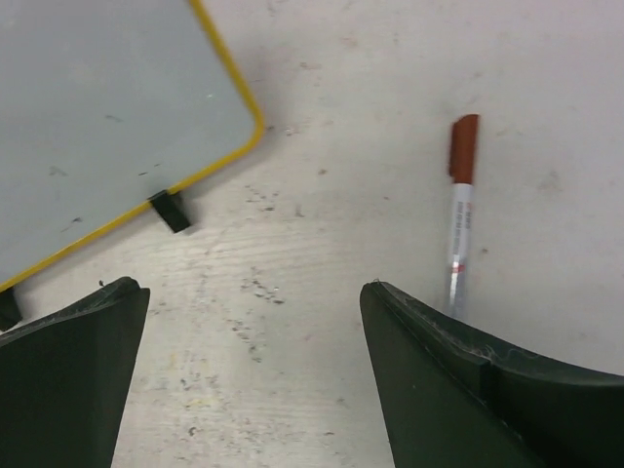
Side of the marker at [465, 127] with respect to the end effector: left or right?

My answer: right.

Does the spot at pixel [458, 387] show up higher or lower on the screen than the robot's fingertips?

In the image, the spot at pixel [458, 387] appears lower than the robot's fingertips.

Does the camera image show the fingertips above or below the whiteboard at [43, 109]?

In the camera image, the fingertips are below the whiteboard at [43, 109].

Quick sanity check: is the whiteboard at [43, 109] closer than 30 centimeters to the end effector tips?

yep

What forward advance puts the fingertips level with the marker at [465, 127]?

I'd say 0.123 meters.

